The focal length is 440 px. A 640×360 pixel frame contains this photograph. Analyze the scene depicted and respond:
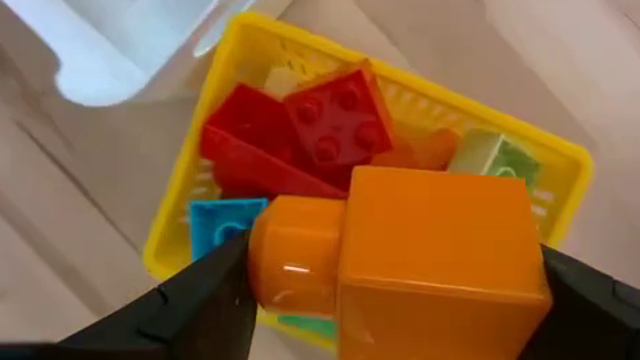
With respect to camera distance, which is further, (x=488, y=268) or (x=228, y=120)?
(x=228, y=120)

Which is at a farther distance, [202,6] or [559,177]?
[202,6]

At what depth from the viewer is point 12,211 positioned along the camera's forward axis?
24.7 centimetres

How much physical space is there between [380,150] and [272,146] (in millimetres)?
42

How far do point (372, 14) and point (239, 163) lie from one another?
0.109m

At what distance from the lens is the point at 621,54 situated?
0.211 metres

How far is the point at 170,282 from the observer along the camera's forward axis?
0.252 feet

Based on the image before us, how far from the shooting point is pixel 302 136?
162 mm

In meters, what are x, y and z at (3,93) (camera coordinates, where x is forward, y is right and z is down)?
(0.241, -0.170, -0.046)

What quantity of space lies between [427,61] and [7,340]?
0.917ft

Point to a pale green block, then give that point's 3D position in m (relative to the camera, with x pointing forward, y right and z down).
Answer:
(499, 158), at (0.169, 0.071, -0.009)

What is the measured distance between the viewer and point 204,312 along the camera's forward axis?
0.228 ft

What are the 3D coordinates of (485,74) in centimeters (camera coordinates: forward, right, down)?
(21.8, 8.4, -5.3)

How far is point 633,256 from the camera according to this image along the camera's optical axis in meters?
0.219

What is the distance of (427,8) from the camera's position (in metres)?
0.217

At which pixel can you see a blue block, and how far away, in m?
(224, 224), 0.175 m

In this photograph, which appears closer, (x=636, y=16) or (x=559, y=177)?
(x=559, y=177)

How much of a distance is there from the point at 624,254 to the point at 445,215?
0.192 meters

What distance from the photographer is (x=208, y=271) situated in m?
0.081

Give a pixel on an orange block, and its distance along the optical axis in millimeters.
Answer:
(430,281), 77 millimeters
